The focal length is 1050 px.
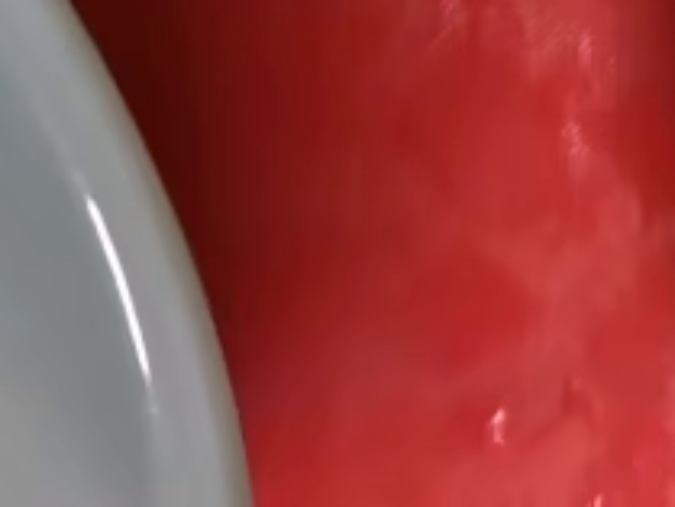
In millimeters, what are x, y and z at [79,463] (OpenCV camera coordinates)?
(-26, 21, 103)

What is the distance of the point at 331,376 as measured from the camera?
0.335ft

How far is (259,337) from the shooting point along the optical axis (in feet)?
0.333

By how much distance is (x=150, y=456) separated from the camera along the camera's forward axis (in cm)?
10.2

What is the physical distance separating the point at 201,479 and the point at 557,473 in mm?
34

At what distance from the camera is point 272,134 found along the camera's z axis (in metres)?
0.096

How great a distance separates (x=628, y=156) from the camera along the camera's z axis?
9.4 cm

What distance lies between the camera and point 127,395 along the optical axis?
100mm

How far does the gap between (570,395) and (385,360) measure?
0.017 meters

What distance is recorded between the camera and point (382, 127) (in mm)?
95

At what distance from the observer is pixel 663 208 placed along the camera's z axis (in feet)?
0.310

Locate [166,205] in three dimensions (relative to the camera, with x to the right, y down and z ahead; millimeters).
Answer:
(-16, -5, 98)

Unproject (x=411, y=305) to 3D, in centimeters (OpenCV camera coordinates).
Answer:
(0.7, 0.5, 9.9)

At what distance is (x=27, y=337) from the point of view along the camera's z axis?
3.94 inches

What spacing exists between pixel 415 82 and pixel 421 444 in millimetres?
35

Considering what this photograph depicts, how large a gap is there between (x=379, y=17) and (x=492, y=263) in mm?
24

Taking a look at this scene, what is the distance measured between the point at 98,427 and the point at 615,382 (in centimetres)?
4.9

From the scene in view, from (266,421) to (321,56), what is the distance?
0.036 metres
